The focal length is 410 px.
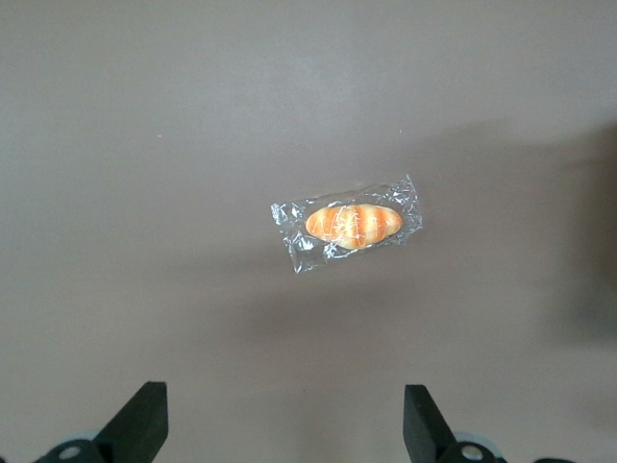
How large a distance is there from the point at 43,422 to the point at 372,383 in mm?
532

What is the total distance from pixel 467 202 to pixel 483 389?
0.306m

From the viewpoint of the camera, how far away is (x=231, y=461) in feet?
2.168

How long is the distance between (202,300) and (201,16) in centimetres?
39.8

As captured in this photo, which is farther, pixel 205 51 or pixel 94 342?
pixel 94 342

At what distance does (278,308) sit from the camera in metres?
0.614

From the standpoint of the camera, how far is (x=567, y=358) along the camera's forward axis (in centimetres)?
63.6

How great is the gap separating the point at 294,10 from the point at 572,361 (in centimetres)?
67.7

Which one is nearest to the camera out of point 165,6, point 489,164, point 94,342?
point 165,6

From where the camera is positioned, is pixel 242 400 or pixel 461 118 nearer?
pixel 461 118

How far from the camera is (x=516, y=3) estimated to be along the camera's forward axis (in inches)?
21.48

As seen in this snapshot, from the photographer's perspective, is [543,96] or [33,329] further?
[33,329]

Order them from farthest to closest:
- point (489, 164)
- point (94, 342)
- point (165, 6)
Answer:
point (94, 342) → point (489, 164) → point (165, 6)

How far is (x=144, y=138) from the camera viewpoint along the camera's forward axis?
0.570 m

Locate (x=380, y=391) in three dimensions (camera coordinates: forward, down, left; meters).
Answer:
(0.639, 0.256, -0.116)

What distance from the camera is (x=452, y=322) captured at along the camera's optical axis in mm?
622

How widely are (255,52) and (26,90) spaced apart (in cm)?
31.7

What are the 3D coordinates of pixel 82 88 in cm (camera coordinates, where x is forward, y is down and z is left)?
(55.7, -19.6, 30.9)

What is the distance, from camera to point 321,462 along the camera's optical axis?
663 mm

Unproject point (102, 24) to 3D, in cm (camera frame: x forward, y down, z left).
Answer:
(54.3, -27.5, 27.4)

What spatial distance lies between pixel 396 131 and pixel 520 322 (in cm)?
35.5

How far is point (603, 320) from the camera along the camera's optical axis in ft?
2.054

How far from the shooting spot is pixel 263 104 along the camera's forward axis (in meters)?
0.564
